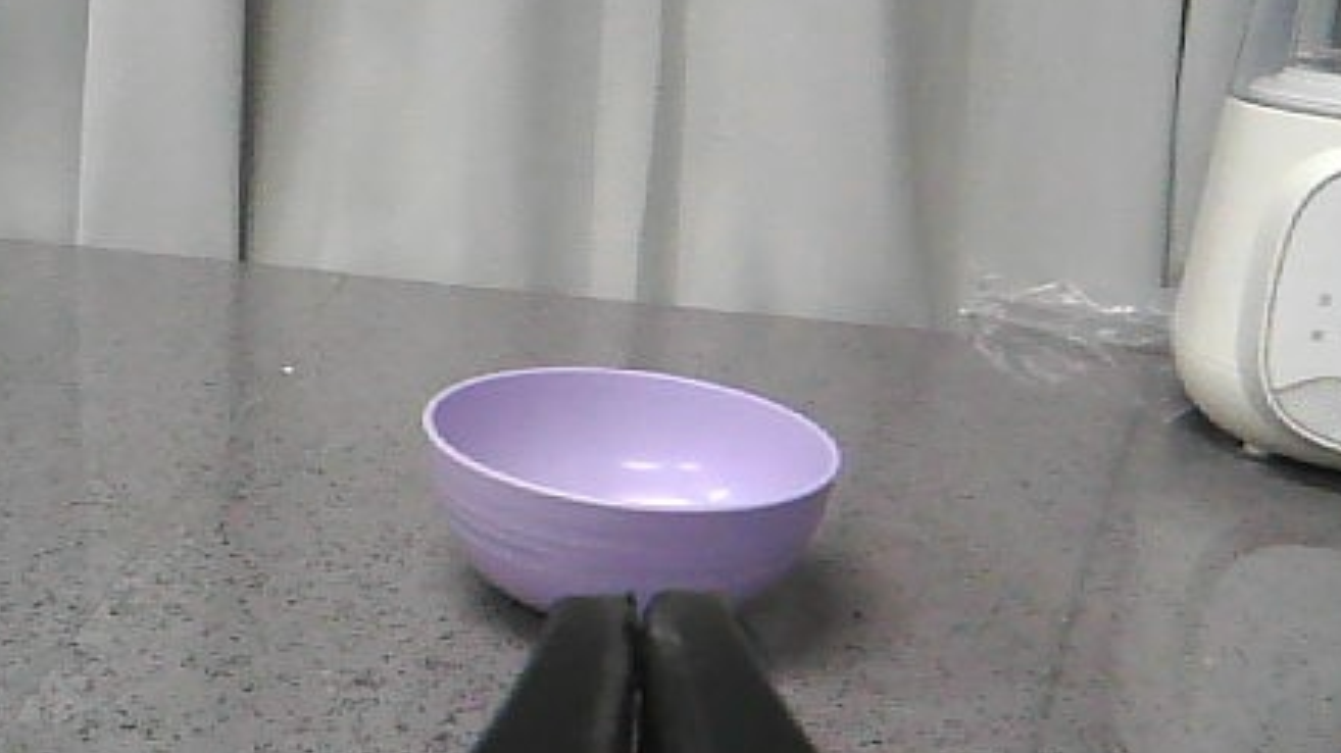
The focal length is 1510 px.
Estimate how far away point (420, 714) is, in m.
0.414
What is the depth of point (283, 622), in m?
0.460
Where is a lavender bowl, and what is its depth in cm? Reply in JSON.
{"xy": [656, 521], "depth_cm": 42.2}
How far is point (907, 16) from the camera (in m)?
0.890
